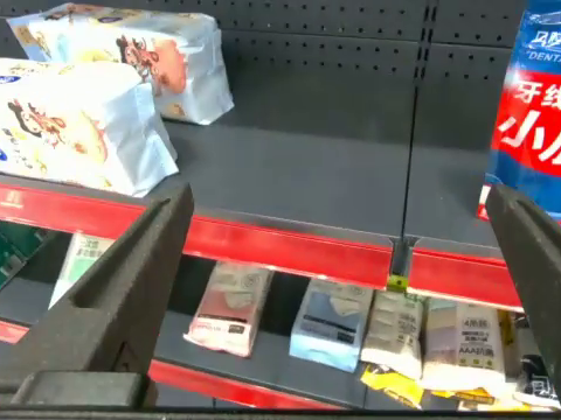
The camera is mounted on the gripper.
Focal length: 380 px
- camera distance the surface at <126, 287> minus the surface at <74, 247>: -67.6 centimeters.
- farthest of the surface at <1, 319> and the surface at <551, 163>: The surface at <1, 319>.
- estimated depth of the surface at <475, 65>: 46.8 centimeters.
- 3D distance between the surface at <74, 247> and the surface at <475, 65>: 74.7 centimeters.
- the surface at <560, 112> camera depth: 21.6 centimeters.
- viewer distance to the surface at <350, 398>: 61.9 centimeters.
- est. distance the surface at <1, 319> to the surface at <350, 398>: 66.7 centimeters.
